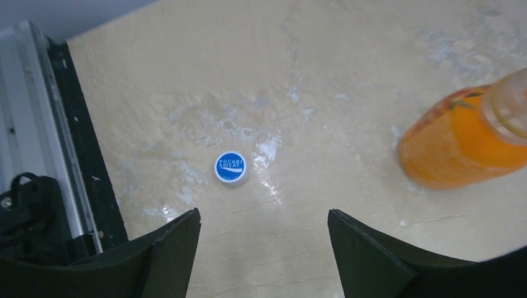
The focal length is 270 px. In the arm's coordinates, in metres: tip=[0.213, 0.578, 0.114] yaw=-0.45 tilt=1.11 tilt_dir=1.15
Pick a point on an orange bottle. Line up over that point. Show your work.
Orange bottle: pixel (462, 148)
Where the gripper would land: (271, 233)
Offset right in the image ≈ 0.124 m
Offset up in the image ≈ 0.042 m
Image right, in the arm's axes = (cos(yaw), sin(yaw)) = (cos(-0.45), sin(-0.45)) = (0.900, -0.435)
Image up, in the arm's axes = (-sin(yaw), cos(yaw)) = (0.435, 0.900)
Move = offset right × image right + offset up × image up = 0.124 × (0.900, -0.435) + 0.042 × (0.435, 0.900) = (0.130, -0.016) m
New position = tip + move = (0.213, 0.578) + (0.130, -0.016) = (0.343, 0.562) m
Distance to move = √(0.130² + (-0.016)²) = 0.131 m
Lined up before moving (within 0.02 m)? 0.131 ≥ 0.02, so no
